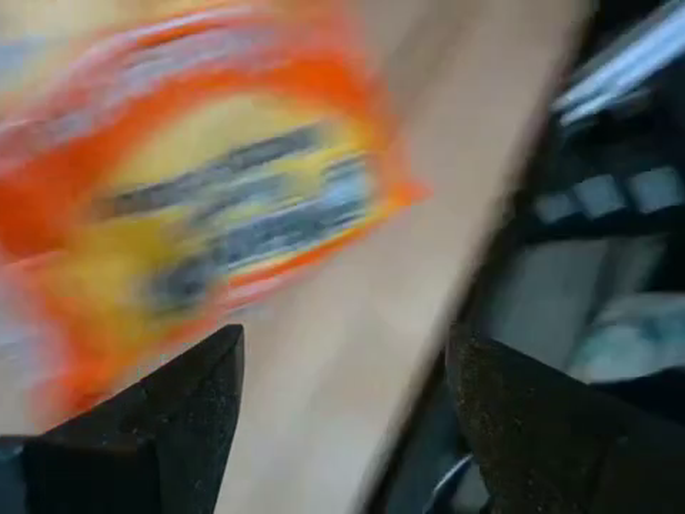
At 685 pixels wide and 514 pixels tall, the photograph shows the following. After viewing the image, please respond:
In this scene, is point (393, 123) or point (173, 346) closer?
point (173, 346)

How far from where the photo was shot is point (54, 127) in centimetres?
8.9

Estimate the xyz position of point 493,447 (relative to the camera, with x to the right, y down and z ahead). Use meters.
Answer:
(0.027, 0.035, 0.087)

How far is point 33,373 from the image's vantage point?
0.365ft

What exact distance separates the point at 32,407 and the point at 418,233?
160 mm

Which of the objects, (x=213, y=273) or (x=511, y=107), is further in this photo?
(x=511, y=107)

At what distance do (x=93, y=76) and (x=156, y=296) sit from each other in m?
0.049

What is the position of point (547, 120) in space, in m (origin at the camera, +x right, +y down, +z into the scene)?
(0.124, -0.083, 0.293)

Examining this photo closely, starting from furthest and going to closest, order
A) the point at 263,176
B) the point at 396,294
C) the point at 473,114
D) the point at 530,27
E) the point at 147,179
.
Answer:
the point at 530,27
the point at 473,114
the point at 396,294
the point at 263,176
the point at 147,179

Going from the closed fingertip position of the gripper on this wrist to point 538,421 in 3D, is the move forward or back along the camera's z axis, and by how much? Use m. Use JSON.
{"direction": "back", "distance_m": 0.036}

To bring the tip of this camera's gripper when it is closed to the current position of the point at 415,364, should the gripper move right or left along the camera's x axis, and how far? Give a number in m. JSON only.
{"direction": "right", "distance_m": 0.032}

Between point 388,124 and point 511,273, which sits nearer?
point 388,124

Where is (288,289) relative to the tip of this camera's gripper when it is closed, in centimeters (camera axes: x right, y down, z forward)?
(-1.9, -0.9, 5.4)

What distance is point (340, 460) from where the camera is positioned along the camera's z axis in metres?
0.175

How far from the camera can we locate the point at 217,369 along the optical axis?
7.9 centimetres

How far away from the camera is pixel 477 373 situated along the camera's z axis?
0.302 feet

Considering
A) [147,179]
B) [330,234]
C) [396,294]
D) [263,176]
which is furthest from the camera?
[396,294]

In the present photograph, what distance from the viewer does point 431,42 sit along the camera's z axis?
0.746 ft

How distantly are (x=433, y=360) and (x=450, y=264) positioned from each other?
4.6 cm

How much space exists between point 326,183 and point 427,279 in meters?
0.091

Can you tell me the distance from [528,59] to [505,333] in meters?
0.165

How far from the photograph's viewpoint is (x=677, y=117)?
1.244 ft

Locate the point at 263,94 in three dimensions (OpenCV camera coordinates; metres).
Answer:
(-0.021, -0.043, 0.121)

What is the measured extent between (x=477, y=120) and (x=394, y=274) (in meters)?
0.103

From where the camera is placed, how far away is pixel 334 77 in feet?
0.465

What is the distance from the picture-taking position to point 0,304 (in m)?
0.108

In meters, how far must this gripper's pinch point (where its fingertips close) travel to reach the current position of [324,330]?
0.065
